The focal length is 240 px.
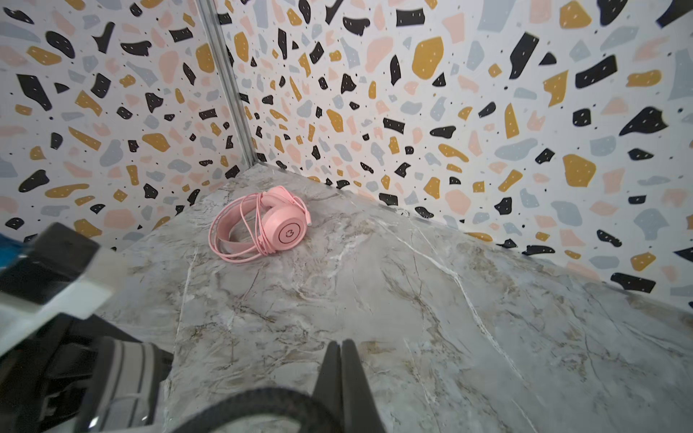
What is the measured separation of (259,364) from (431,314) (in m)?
0.300

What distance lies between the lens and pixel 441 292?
466mm

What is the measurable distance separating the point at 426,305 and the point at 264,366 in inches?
11.60

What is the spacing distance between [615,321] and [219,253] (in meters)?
0.740

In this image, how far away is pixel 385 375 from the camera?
37.0 cm

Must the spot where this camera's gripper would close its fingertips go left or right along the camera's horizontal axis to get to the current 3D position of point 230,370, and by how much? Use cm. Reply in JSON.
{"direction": "left", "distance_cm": 17.3}

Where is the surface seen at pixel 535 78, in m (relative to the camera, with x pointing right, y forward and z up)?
(0.311, 0.389, 0.203)

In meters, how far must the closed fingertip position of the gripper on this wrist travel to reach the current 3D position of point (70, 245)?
0.169

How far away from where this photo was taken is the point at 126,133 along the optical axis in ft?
1.924

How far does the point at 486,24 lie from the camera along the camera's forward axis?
38.7cm

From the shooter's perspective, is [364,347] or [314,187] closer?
[364,347]

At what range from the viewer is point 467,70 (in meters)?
0.430

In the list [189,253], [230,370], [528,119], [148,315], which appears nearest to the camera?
[230,370]

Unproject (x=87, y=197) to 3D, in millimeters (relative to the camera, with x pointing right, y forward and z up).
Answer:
(-584, 560, 36)

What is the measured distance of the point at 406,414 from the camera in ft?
1.096

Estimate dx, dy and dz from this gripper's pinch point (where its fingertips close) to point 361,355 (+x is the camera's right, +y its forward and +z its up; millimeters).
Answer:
(34, 296, -162)

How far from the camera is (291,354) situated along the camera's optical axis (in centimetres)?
39.6

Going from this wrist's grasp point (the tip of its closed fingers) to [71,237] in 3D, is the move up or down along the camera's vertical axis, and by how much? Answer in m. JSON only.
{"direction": "up", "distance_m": 0.037}

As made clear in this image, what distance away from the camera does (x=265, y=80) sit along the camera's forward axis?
26.75 inches

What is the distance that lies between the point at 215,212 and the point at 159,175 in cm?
18.2

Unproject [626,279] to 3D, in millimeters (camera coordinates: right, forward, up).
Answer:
(547, 466, -117)

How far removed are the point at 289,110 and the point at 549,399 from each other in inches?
30.19

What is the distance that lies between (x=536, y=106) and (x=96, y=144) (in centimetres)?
89.1

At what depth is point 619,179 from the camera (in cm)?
39.7

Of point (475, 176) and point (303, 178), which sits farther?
point (303, 178)

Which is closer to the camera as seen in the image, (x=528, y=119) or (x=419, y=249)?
(x=528, y=119)

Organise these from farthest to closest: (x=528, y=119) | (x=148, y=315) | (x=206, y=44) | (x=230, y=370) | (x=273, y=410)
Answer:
(x=206, y=44)
(x=148, y=315)
(x=528, y=119)
(x=230, y=370)
(x=273, y=410)
